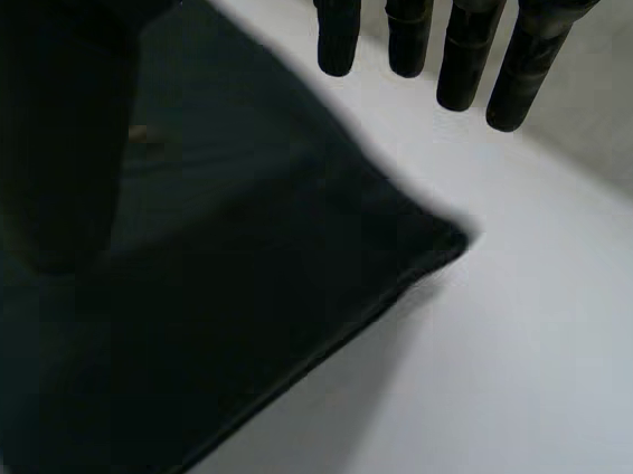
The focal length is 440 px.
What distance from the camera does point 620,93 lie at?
542 millimetres

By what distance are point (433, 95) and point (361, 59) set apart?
10.5 cm

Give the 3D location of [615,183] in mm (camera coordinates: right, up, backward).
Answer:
(405, 72, -585)

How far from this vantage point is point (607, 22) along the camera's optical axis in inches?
20.52

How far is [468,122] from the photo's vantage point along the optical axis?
0.54 metres

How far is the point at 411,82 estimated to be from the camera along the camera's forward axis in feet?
1.86

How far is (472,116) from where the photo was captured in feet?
1.84

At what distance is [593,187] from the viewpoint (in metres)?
0.57

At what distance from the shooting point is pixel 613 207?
1.782ft

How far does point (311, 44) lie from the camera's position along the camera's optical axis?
545 mm

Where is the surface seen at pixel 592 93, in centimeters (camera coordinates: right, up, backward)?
(35.6, 18.6, -55.7)

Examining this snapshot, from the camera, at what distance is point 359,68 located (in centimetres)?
54.3

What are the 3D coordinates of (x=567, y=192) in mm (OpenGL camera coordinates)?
(291, 51, -503)
